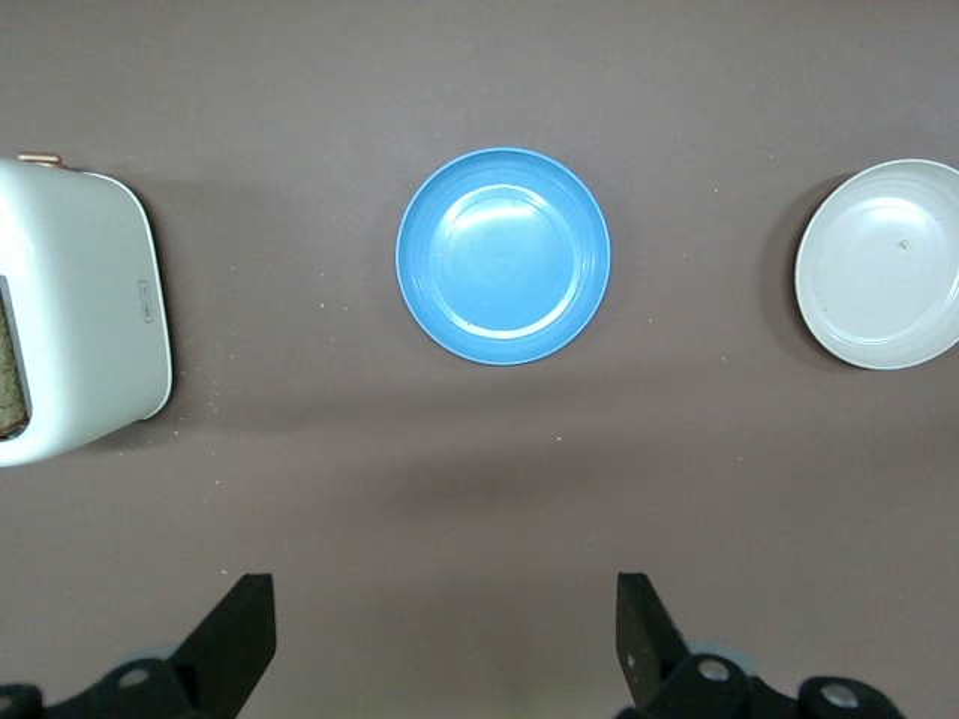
With 12 o'clock as straight ahead, which is closer to the direction of the toaster for a viewer in front of the camera looking back at it: 9 o'clock or 3 o'clock?
Answer: 3 o'clock
Would a small move of the gripper to the camera's left take it farther from the toaster?
Answer: no
